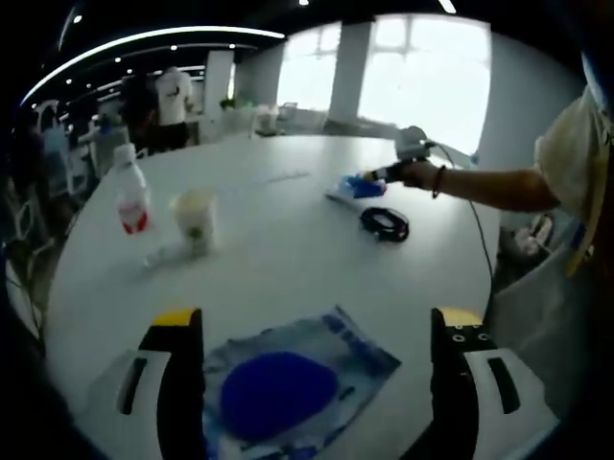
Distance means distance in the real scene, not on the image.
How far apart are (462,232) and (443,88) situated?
2172 mm

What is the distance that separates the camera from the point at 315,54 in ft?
8.954

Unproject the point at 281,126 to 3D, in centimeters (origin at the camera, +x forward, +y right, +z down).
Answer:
(263.4, -47.8, -139.7)

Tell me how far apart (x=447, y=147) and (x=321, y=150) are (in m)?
1.708

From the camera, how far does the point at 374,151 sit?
109.1cm

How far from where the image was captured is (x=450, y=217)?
19.62 inches

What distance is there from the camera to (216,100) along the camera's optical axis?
4090mm

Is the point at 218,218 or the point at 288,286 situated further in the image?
the point at 218,218

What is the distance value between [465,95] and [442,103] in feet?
1.046

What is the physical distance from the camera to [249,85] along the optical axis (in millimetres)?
4425

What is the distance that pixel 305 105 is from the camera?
3318 mm

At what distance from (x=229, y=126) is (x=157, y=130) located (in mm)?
934

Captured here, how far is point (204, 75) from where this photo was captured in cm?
360.9

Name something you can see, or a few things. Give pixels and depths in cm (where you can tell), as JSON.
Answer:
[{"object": "paper cup", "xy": [195, 219], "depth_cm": 23.0}, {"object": "blue disc", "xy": [289, 383], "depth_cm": 13.6}, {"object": "coiled black cable", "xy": [385, 223]}, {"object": "bottle", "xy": [129, 195]}]

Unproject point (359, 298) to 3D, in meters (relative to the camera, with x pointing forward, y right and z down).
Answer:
(0.244, 0.056, 0.093)

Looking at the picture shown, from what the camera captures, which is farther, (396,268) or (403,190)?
(403,190)

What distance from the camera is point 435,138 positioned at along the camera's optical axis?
6.102ft

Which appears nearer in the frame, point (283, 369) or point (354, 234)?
point (283, 369)
